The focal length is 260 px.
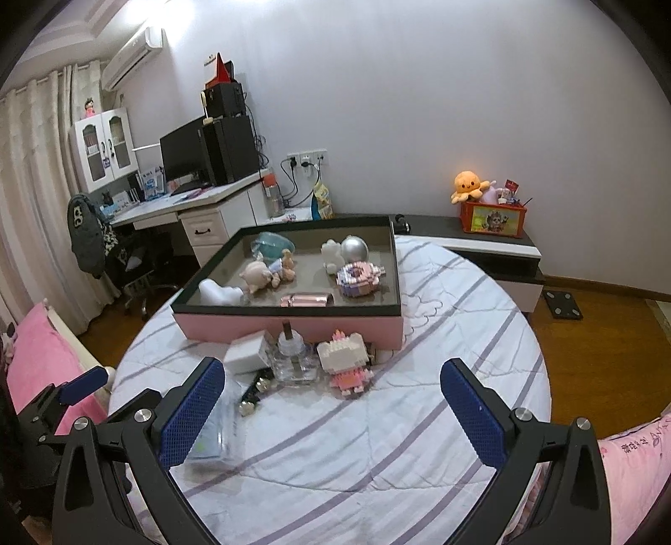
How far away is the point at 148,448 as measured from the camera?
4.7cm

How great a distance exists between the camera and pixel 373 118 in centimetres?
111.0

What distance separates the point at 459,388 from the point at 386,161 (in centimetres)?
136.5

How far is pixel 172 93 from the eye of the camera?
1243mm

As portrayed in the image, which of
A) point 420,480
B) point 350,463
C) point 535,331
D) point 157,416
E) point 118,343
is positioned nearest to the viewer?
point 157,416

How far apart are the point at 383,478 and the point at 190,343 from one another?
0.281m

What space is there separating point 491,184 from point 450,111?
1.376 ft

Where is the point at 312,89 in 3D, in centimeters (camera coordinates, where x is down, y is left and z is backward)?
(-105.9, 9.9, -109.0)

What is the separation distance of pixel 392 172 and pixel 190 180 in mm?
1394

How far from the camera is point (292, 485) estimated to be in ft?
0.508

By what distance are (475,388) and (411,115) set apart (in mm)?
1365

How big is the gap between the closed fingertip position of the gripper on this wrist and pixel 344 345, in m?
0.098

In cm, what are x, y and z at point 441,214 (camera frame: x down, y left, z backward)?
(-40.2, -61.1, -129.9)

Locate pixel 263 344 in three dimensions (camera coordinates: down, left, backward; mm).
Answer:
(58, 68, -252)

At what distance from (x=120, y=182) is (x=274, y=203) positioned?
5.682ft

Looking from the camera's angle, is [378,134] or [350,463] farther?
[378,134]

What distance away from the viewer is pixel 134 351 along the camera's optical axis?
11.51 inches

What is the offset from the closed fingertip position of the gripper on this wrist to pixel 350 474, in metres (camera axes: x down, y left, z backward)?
(0.106, -0.014, -0.029)

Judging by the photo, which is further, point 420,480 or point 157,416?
point 420,480

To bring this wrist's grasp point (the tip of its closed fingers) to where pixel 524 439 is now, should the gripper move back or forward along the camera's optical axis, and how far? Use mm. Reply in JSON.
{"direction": "back", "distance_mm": 80}

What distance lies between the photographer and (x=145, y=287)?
5.543ft

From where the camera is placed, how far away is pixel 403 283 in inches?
13.64

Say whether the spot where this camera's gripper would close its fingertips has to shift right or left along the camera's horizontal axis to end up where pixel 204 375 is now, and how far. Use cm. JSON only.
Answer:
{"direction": "left", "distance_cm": 5.0}

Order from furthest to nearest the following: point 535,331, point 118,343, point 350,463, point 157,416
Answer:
point 118,343 → point 535,331 → point 350,463 → point 157,416

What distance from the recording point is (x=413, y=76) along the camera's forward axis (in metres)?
0.907

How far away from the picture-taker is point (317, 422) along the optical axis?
0.203m
